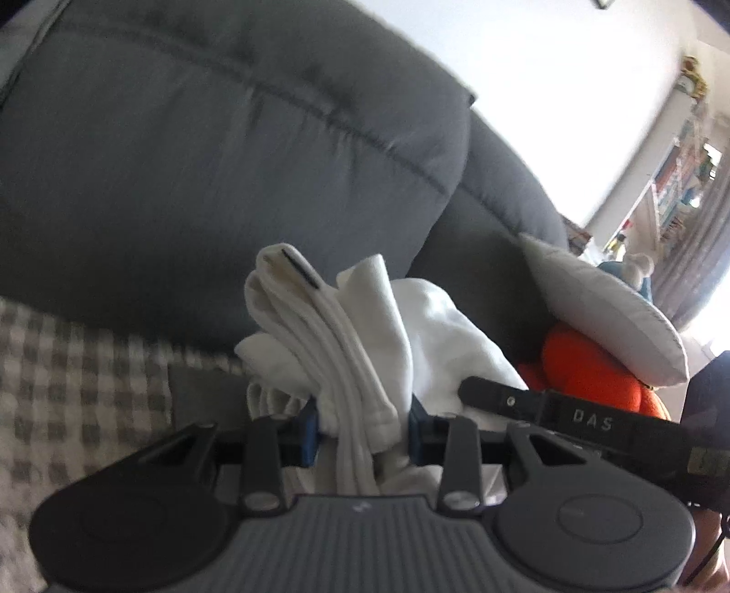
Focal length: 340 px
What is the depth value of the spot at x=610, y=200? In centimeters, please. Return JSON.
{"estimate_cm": 101.6}
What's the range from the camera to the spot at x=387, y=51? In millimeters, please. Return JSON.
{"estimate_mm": 316}
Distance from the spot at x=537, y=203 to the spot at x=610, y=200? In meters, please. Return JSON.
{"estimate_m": 0.799}
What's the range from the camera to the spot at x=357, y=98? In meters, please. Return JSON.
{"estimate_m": 0.315}
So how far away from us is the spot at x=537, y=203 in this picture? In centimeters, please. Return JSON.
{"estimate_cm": 59.1}
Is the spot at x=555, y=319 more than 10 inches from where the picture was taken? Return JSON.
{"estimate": true}
